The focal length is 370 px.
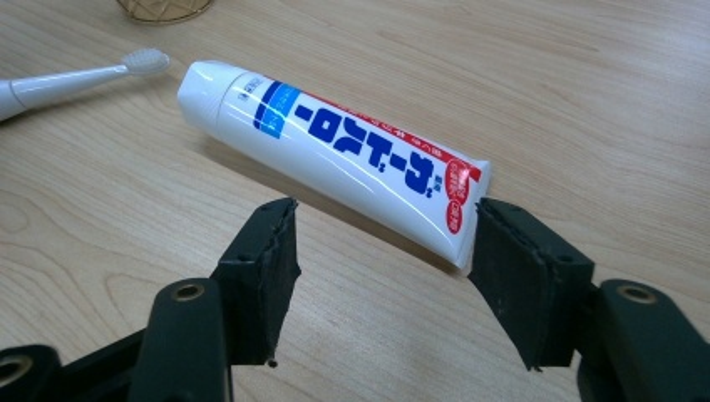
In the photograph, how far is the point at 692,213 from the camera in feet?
0.58

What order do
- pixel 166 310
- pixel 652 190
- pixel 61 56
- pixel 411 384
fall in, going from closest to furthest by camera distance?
1. pixel 166 310
2. pixel 411 384
3. pixel 652 190
4. pixel 61 56

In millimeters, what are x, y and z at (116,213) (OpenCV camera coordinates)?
(-115, 6, 175)

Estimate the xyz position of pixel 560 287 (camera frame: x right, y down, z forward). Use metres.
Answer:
(0.039, 0.016, 0.069)

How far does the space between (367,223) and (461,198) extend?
0.04 metres

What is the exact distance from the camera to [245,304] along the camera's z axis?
6.9 centimetres

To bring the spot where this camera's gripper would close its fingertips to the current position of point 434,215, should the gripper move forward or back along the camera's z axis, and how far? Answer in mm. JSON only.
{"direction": "forward", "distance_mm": 44}

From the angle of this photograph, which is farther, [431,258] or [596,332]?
[431,258]

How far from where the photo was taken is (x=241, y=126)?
16.7 centimetres

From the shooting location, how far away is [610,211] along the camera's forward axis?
17.8 centimetres

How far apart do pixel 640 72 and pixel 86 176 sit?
1.111 ft

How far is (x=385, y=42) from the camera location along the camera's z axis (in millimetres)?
253

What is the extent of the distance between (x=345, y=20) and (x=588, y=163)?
0.19 meters

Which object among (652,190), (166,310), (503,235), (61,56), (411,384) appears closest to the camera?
(166,310)

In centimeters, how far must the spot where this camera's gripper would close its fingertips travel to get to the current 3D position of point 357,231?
6.0

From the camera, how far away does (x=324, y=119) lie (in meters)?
0.17

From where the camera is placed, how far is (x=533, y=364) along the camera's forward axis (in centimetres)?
7.6

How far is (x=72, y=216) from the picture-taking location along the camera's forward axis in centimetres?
17.4

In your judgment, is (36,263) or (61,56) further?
(61,56)

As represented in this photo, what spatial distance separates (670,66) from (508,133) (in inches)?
5.45

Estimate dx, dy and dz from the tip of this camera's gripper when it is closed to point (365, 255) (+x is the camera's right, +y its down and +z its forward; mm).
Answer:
(-4, 18, 52)

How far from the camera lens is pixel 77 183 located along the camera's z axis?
185mm

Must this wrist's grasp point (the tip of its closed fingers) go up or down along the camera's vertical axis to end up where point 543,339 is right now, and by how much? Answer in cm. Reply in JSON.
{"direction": "down", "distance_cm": 2.1}

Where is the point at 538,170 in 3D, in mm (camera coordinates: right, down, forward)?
(98, -16, 192)

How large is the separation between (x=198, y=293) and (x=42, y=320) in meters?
0.13

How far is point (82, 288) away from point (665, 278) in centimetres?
25.4

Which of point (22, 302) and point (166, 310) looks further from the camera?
point (22, 302)
